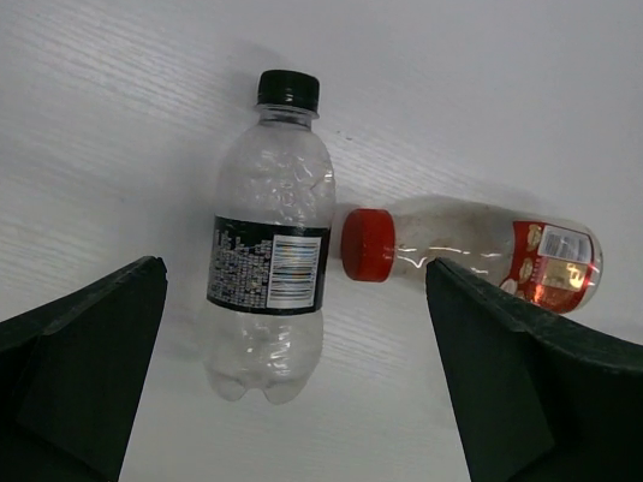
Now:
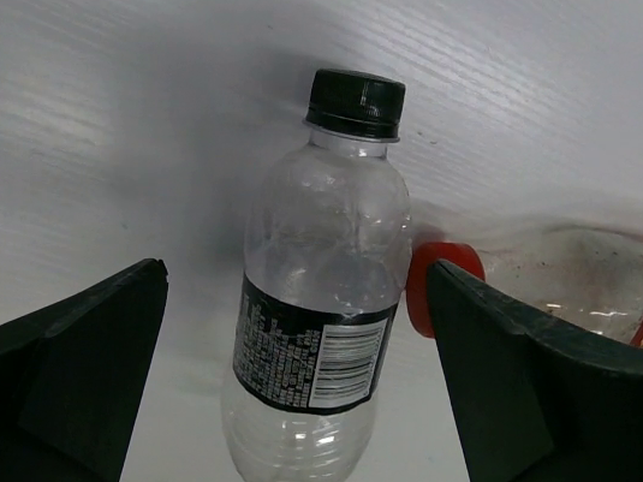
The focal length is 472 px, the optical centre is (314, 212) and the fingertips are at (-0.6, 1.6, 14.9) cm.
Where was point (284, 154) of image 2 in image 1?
[242, 132]
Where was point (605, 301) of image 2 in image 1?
[486, 246]
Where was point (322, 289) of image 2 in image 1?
[272, 208]
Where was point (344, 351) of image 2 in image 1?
[290, 258]
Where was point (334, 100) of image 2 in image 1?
[274, 87]
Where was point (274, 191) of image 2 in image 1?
[237, 152]
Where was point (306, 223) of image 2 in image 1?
[259, 167]
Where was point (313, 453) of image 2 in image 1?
[273, 354]
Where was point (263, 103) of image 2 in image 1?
[225, 111]
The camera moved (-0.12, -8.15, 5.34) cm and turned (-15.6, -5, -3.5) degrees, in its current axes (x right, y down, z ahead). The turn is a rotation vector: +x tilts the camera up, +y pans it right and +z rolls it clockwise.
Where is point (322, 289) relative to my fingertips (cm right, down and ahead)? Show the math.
Same point in image 1: (272, 208)
Lens distortion: small
Corrected for the turn = (272, 208) rotated by (15.6, 5, 3.5) degrees = (317, 75)
Disparity in y = 75 - 289 = -214 px
Pixels from centre = 75 - 212 = -137 px
Depth = (focal length · move down - pixels from centre · move ahead) / disparity = (472 · (-8.15) - (-137) · 5.34) / (-214) = (-3846.8 - (-731.58)) / (-214) = -3115.22 / (-214) = 14.6 cm
Right of the camera = (x - centre x) · depth / focal length = (322 - 314) · 14.6 / 472 = 0.2 cm
Down from the camera = (y - centre y) · depth / focal length = (289 - 212) · 14.6 / 472 = 2.4 cm
Offset = (right, down, depth) - fingertips = (0.2, 2.4, 14.6) - (-0.6, 1.6, 14.9) = (0.8, 0.8, -0.3) cm
Between the fingers? yes
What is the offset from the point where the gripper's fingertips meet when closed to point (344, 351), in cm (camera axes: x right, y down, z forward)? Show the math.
Same point in image 1: (290, 258)
Lens distortion: small
Corrected for the turn = (290, 258) rotated by (15.6, 5, 3.5) degrees = (333, 128)
Disparity in y = 128 - 351 = -223 px
Pixels from centre = 128 - 212 = -84 px
Depth = (focal length · move down - pixels from centre · move ahead) / disparity = (472 · (-8.15) - (-84) · 5.34) / (-223) = (-3846.8 - (-448.56)) / (-223) = -3398.24 / (-223) = 15.2 cm
Right of the camera = (x - centre x) · depth / focal length = (344 - 314) · 15.2 / 472 = 1.0 cm
Down from the camera = (y - centre y) · depth / focal length = (351 - 212) · 15.2 / 472 = 4.5 cm
Offset = (right, down, depth) - fingertips = (1.0, 4.5, 15.2) - (-0.6, 1.6, 14.9) = (1.6, 2.9, 0.3) cm
Between the fingers? no
